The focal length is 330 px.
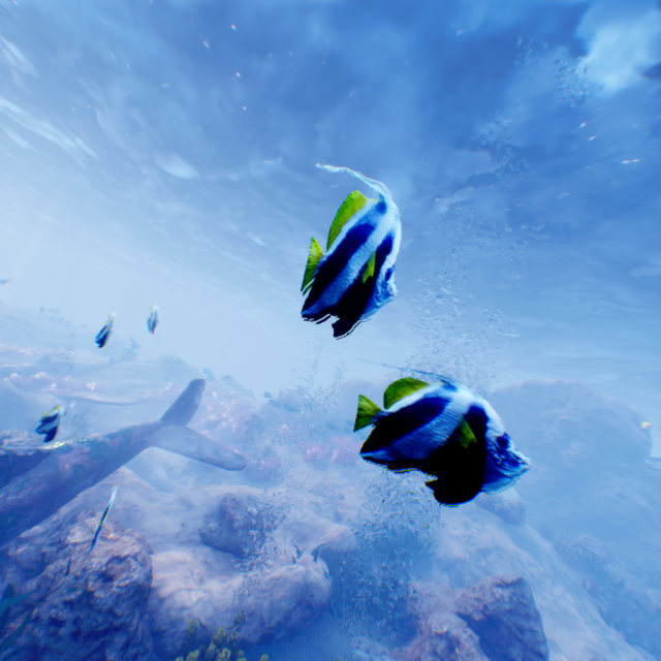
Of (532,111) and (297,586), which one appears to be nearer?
(297,586)

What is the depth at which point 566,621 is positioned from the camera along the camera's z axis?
9.39m

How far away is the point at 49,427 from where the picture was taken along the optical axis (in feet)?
12.3

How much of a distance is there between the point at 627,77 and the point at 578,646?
45.1 ft

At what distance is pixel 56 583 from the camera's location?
4.32 meters

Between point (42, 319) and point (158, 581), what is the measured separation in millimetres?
32210

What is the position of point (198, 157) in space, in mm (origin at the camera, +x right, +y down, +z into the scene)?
(-6182, -8121, 15516)

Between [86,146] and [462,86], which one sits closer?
[462,86]

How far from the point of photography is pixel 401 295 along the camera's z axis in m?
23.7

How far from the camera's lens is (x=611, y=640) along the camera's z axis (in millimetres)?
9492

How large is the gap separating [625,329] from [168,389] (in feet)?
86.8

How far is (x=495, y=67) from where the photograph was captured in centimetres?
764

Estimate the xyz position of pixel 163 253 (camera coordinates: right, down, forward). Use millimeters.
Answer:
(-18232, -8410, 36125)

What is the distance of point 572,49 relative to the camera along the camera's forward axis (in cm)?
682

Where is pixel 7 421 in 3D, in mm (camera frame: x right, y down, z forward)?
(-13168, 3729, 13484)

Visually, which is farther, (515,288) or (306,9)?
(515,288)

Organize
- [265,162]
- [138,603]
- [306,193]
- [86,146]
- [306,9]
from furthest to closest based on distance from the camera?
[86,146] → [306,193] → [265,162] → [306,9] → [138,603]

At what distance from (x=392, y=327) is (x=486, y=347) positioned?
8692mm

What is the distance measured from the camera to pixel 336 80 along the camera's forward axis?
367 inches

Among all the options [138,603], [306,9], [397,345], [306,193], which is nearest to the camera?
[138,603]

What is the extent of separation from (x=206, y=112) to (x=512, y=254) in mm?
13637

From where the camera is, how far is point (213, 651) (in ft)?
15.0

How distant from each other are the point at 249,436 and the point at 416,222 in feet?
45.7
